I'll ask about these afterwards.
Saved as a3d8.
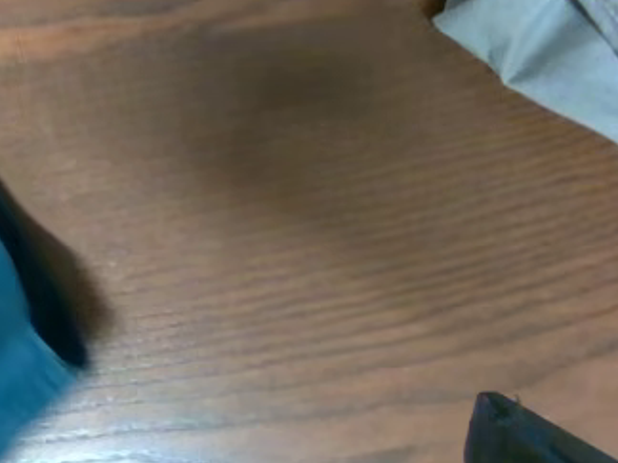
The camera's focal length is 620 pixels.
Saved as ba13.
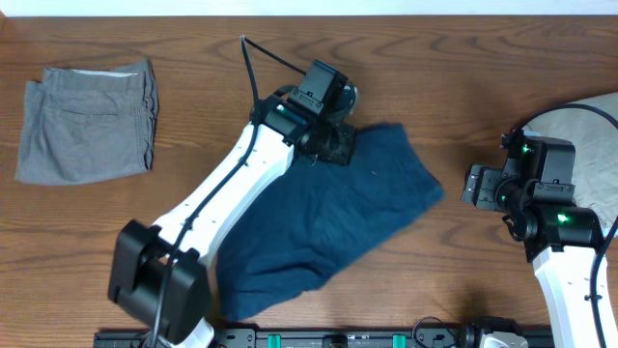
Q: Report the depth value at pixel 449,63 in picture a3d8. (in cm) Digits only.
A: 27.5
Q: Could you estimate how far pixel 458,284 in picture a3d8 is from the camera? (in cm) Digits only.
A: 26.4
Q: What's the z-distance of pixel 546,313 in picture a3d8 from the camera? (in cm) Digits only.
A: 26.8
